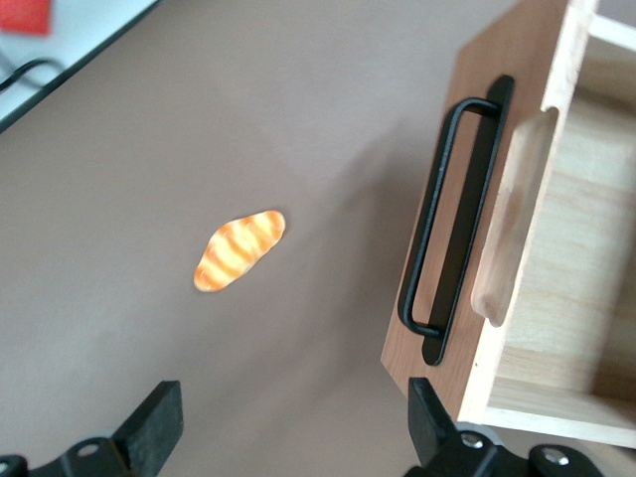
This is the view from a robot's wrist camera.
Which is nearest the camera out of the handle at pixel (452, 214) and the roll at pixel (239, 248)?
The handle sits closer.

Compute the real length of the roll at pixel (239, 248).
13.7 cm or so.

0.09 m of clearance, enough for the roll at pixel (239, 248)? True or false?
True

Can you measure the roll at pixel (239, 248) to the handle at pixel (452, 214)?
Estimated: 27.2 cm.

